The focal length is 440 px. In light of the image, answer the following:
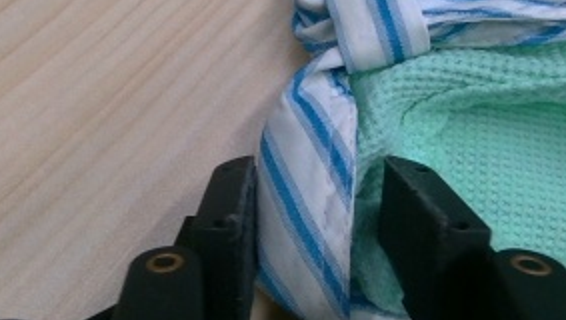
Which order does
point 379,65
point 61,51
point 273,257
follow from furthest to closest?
point 61,51, point 379,65, point 273,257

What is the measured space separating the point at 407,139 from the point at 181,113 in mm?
63

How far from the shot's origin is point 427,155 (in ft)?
0.336

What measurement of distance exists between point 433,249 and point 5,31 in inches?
5.42

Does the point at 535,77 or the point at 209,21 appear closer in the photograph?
the point at 535,77

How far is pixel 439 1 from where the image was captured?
11.1 centimetres

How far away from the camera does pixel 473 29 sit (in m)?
0.111

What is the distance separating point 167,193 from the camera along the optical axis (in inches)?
4.56

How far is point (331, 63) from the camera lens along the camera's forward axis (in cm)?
9.9

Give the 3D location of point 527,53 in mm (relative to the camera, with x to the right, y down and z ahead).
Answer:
(63, -28, 112)

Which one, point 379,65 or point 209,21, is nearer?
point 379,65

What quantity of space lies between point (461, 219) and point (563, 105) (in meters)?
0.078

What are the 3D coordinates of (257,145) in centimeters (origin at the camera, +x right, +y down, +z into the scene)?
(-0.7, -0.4, 12.2)

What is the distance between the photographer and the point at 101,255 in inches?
4.30

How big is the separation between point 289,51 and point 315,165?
6.1 centimetres

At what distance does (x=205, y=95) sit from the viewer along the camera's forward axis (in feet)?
0.417

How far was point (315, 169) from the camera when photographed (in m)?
0.084

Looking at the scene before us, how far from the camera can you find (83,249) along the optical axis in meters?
0.110

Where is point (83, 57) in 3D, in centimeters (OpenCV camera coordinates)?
(-6.0, -3.1, 13.1)

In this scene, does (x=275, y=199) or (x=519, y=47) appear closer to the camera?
(x=275, y=199)

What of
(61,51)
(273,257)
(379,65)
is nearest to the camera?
(273,257)

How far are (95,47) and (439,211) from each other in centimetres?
11.1

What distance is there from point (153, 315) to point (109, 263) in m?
0.058
